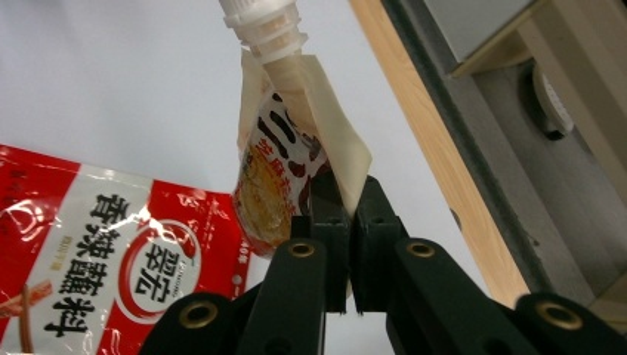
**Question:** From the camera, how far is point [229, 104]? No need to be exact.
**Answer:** approx. 35 centimetres

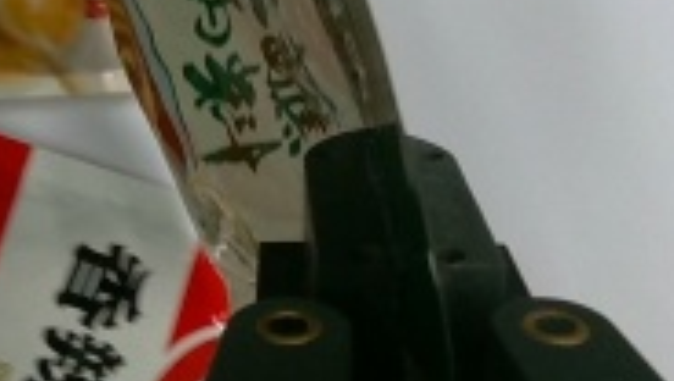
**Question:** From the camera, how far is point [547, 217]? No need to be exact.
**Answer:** approx. 30 centimetres

